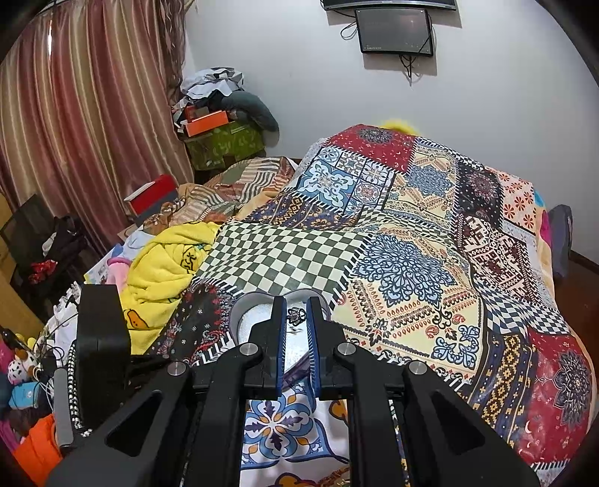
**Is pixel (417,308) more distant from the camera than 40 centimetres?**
No.

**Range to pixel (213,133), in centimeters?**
131.2

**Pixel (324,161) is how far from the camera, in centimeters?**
55.8

